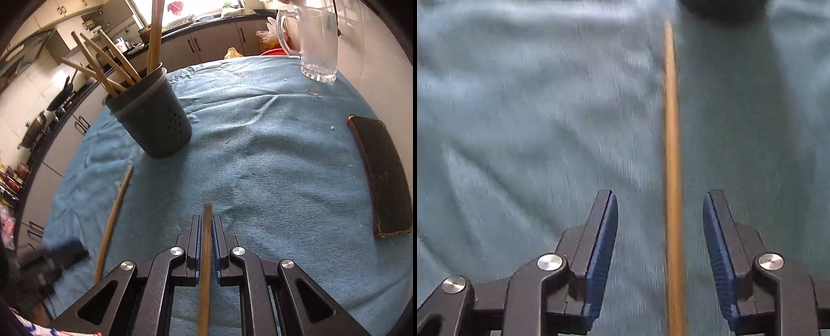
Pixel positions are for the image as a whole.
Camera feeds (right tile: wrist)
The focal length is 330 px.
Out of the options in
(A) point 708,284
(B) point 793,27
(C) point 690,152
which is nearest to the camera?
(A) point 708,284

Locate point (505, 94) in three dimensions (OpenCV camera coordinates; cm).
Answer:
(-6.8, -4.0, 17.5)

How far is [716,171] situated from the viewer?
17.6cm

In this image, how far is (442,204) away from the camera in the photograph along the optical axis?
151mm

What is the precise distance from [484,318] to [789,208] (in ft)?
0.544

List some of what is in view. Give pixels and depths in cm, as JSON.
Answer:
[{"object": "blue cloth", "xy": [505, 57], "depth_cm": 18.2}, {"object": "wooden stick", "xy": [674, 212], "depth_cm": 16.5}]

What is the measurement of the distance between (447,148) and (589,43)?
0.107 meters

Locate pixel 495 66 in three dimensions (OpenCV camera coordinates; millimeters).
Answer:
(-78, -57, 179)

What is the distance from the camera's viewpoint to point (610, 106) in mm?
181

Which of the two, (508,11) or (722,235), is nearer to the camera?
(722,235)

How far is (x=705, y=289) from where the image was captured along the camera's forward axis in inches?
6.08

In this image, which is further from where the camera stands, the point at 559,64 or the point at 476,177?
the point at 559,64

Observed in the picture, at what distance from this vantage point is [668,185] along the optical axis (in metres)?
0.169

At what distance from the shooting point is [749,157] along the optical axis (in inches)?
7.13

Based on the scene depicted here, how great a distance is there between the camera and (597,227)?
10.1 cm

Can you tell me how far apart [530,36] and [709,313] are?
0.189m

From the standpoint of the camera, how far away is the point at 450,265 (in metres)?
0.142

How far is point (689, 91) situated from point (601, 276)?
136mm
